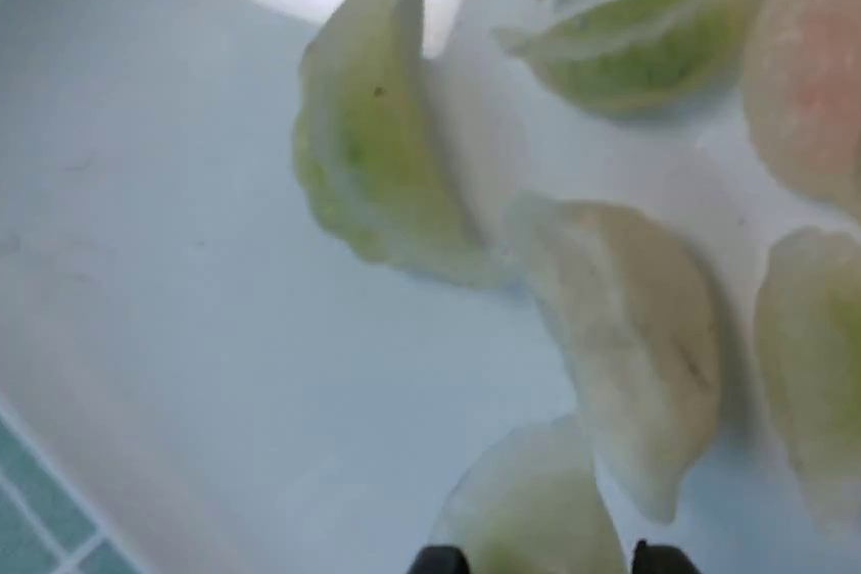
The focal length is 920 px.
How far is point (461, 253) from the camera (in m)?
0.18
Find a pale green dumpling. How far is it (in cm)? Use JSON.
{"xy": [831, 296], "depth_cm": 16.8}
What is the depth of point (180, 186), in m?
0.19
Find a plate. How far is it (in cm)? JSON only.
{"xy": [259, 390], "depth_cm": 20.3}
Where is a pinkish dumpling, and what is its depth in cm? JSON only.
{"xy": [827, 51], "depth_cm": 15.8}
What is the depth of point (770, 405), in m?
0.18
